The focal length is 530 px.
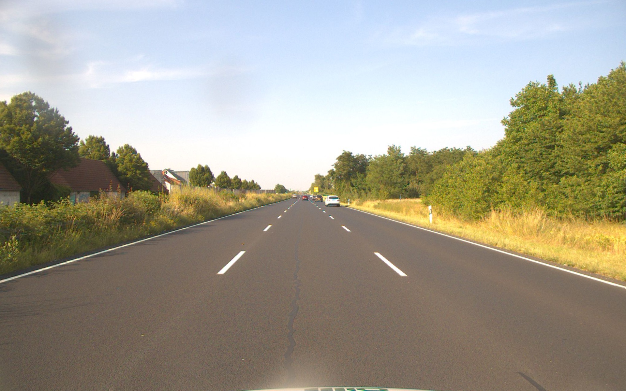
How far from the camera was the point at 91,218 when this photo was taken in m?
16.1

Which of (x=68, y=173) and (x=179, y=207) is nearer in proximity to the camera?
(x=179, y=207)

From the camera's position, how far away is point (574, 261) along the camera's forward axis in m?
12.1

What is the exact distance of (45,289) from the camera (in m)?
8.26

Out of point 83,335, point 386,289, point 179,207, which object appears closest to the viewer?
point 83,335

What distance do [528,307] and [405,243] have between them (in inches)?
373

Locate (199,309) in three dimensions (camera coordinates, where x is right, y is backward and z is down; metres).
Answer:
(-1.58, -7.02, 1.49)

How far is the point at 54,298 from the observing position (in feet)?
25.3

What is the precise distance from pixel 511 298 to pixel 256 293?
12.6 feet

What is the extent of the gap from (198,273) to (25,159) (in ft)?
146

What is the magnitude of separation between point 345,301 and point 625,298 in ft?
14.4

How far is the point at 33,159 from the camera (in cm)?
4631

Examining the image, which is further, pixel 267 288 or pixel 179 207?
pixel 179 207

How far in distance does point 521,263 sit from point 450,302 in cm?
533

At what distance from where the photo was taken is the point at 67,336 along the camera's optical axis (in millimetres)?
5680

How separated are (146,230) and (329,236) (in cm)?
660

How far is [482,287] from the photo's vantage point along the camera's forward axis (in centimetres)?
889

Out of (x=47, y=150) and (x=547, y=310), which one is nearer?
(x=547, y=310)

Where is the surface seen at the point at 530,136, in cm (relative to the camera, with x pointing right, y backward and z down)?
(1574, -3903, -392)

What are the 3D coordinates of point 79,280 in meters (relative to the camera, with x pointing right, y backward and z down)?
(-4.16, -9.17, 1.47)

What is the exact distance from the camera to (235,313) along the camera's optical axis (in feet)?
22.1

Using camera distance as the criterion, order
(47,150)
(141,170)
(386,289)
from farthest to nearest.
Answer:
(141,170)
(47,150)
(386,289)

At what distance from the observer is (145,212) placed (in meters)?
20.7
